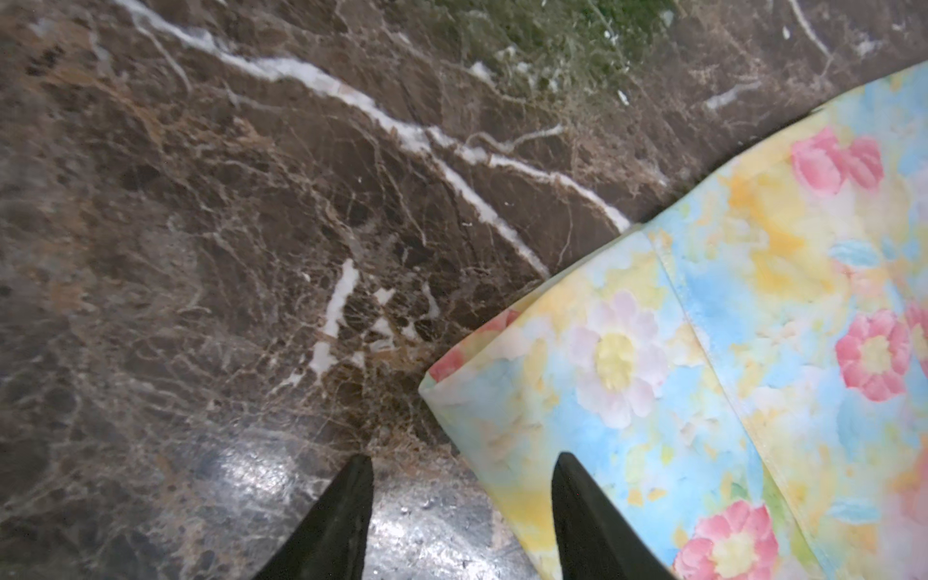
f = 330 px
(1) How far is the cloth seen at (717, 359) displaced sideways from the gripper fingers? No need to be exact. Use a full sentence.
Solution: Measured sideways from the fingers, the position of the cloth seen at (717, 359) is 115 mm to the right.
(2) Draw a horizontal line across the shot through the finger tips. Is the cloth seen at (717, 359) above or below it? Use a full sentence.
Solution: The cloth seen at (717, 359) appears above the finger tips in the shot.
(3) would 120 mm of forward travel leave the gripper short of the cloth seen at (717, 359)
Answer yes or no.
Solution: no
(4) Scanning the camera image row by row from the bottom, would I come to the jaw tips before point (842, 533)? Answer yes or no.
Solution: No.
